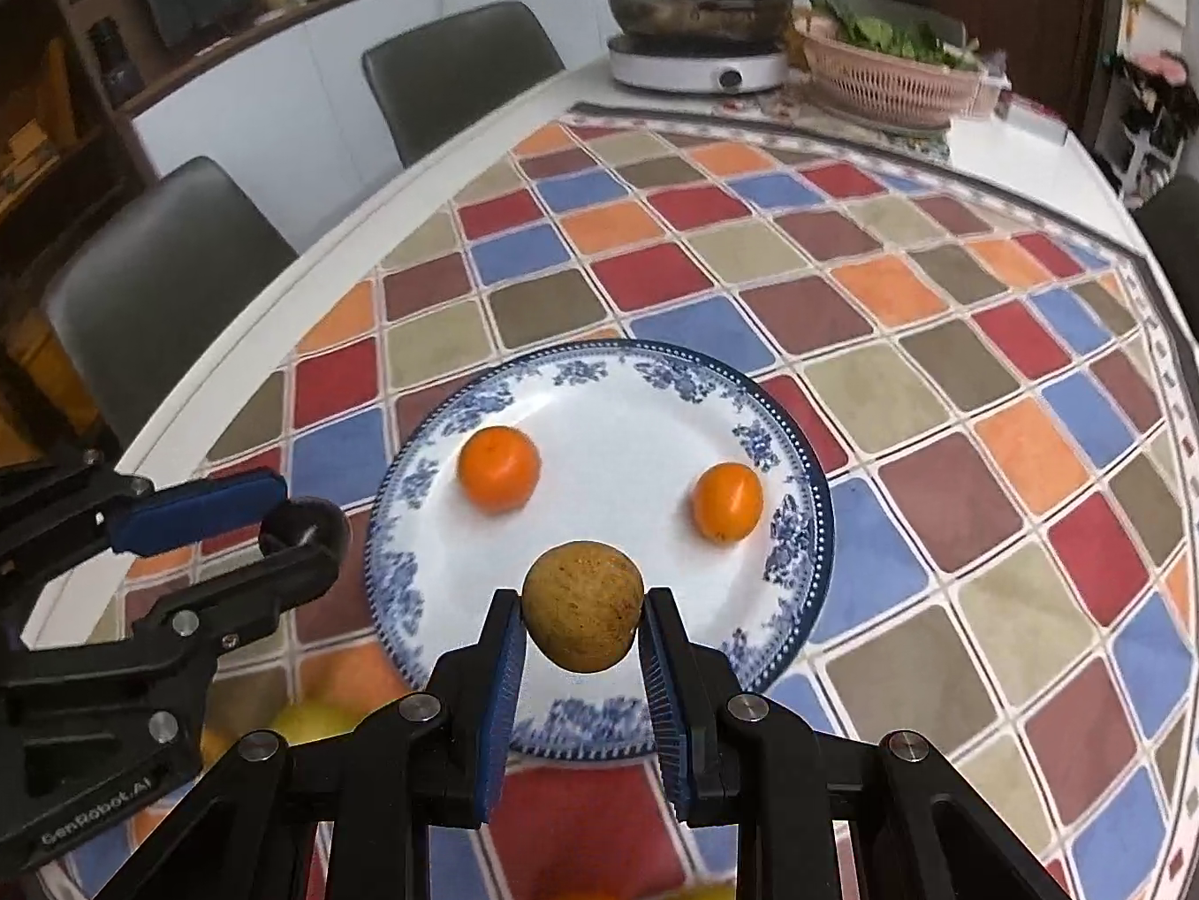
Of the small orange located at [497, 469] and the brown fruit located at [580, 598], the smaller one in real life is the brown fruit.
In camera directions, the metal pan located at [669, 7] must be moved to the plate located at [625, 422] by 0.08 m left, 0.52 m down and 0.20 m back.
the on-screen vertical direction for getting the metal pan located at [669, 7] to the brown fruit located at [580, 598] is down
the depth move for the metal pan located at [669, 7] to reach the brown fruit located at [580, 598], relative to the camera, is closer
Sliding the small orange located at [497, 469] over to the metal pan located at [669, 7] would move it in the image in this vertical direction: up.
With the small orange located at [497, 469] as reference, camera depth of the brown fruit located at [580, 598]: closer.
